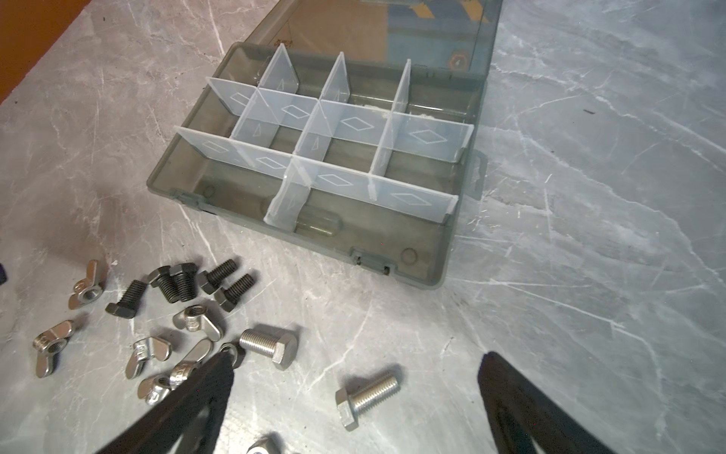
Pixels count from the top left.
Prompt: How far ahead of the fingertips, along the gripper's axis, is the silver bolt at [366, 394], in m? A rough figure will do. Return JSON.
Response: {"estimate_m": 0.06}

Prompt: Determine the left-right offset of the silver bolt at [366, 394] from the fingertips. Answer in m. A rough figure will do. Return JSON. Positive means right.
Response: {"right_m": 0.01}

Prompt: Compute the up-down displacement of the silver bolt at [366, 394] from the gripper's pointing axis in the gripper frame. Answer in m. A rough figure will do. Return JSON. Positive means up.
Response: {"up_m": -0.12}

